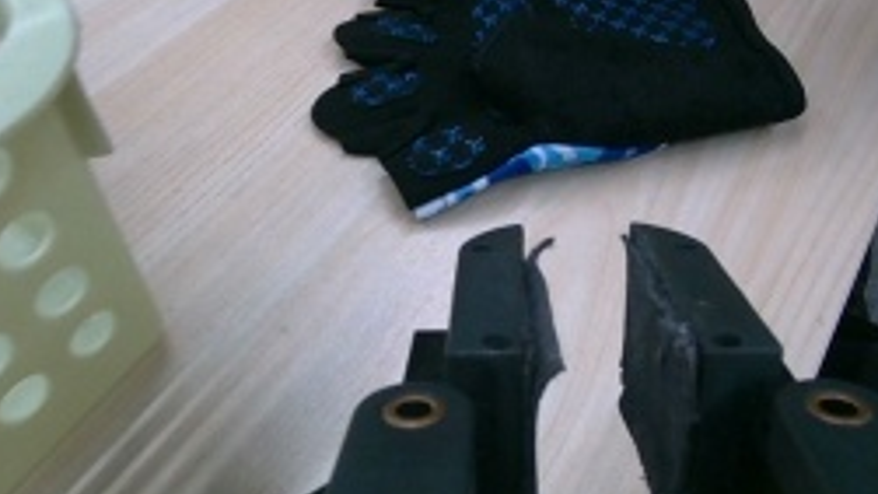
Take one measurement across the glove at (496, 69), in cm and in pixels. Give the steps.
True size ≈ 13.0 cm
Endpoints: (313, 119), (742, 3)
Size in the image = √((742 − 313)² + (119 − 3)²) = 444 px
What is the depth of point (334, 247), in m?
0.179
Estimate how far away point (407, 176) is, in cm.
18.3
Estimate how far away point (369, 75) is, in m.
0.204
